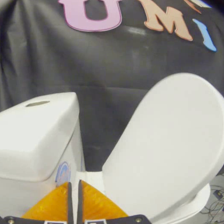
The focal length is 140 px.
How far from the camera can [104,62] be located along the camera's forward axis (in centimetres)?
63.3

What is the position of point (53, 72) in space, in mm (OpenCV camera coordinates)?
(-263, -222, 604)

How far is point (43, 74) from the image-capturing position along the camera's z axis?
59.7 centimetres

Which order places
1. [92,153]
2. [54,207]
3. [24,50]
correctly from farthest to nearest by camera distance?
[92,153] → [24,50] → [54,207]

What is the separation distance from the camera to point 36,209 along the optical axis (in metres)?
0.067

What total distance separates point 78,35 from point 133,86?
391mm

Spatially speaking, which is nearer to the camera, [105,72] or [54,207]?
[54,207]

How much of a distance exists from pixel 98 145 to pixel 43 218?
69.7 centimetres

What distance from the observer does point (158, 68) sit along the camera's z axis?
678 millimetres

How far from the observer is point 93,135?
28.39 inches

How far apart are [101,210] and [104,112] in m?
0.621

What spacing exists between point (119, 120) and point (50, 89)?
15.14 inches

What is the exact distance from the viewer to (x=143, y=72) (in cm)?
67.2

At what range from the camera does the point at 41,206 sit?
7.3 centimetres

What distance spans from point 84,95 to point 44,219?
24.79 inches

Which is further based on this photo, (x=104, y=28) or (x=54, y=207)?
(x=104, y=28)

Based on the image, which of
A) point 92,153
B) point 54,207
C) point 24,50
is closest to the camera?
point 54,207

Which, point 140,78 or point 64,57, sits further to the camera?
point 140,78

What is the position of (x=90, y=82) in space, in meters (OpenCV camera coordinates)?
(-0.098, -0.158, 0.646)

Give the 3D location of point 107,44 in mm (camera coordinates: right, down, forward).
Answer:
(-1, -374, 615)

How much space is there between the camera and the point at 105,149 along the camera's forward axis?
0.754 metres

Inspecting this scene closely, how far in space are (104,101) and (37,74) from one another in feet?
1.177

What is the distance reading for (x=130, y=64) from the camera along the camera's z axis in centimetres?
65.4
